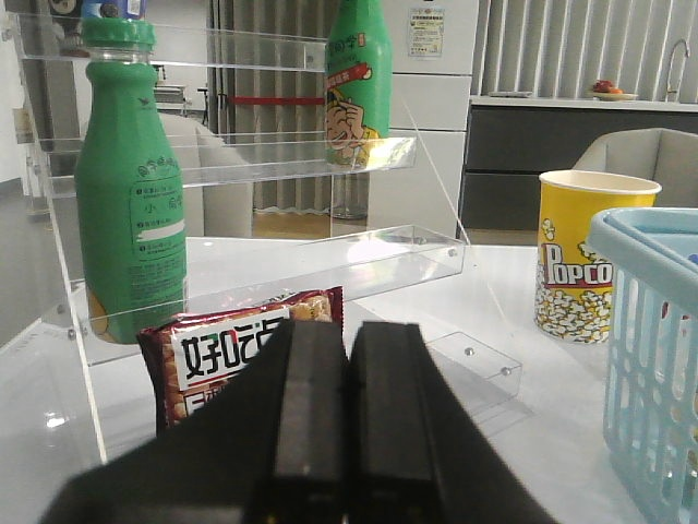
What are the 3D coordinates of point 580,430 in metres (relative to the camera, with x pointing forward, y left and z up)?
(0.452, -0.194, -0.162)

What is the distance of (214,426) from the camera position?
0.251 ft

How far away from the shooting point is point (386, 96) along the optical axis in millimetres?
535

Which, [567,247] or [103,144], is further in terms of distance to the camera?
[567,247]

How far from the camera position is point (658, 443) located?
0.339m

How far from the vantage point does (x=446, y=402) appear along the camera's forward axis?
88mm

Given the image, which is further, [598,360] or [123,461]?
[598,360]

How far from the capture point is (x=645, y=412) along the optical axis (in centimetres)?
35.3

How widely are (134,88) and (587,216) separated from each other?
1.456ft

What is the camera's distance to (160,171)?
342mm

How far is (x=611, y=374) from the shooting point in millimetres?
402

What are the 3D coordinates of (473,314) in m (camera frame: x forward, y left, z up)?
(0.670, -0.155, -0.096)

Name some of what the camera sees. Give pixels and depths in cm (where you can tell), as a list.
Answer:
- popcorn cup (584,257)
- dark maroon snack packet (235,349): 34.4 cm
- clear acrylic shelf (252,164)

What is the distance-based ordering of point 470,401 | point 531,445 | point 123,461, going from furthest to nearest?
point 470,401 → point 531,445 → point 123,461

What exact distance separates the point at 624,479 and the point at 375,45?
41.3cm

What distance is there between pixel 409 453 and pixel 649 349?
0.325 meters

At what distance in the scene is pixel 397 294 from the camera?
28.74 inches

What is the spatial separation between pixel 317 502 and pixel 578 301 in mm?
577
